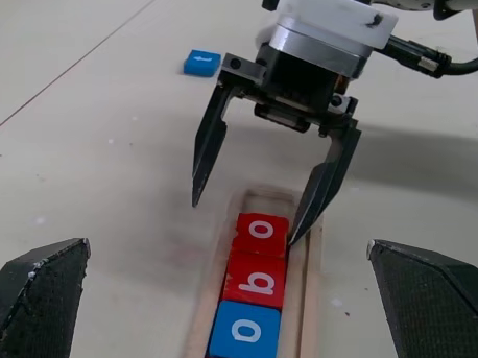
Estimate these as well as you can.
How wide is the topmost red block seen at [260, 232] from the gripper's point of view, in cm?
2.9 centimeters
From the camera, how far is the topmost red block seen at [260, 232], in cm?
24.4 centimeters
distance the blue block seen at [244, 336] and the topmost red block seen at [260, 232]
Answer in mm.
68 millimeters
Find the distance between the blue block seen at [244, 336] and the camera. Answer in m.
0.200 meters
